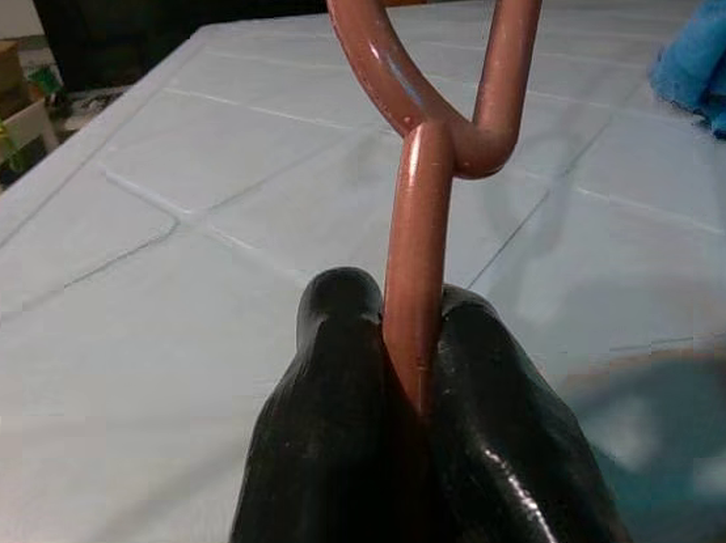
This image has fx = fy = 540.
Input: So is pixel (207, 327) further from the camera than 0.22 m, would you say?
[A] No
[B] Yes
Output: [A] No
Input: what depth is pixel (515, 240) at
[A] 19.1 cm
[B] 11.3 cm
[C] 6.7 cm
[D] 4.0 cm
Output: [A] 19.1 cm
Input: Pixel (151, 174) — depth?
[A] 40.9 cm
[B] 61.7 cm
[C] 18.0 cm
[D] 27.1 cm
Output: [D] 27.1 cm
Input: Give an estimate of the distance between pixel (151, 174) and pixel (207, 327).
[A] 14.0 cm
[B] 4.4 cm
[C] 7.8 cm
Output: [A] 14.0 cm
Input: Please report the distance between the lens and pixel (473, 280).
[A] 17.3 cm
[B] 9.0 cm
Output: [A] 17.3 cm
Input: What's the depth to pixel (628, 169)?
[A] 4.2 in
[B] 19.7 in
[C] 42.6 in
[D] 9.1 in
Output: [D] 9.1 in
